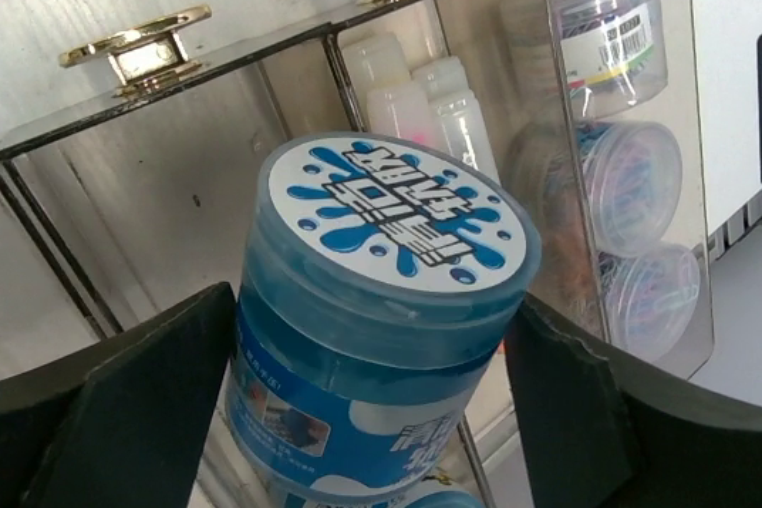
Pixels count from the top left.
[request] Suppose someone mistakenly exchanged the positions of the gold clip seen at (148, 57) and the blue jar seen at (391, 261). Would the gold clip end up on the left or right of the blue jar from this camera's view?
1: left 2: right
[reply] 2
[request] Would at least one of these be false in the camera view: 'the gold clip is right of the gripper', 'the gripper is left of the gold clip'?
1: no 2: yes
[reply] 2
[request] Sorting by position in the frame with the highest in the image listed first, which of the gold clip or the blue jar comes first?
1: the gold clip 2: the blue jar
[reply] 1
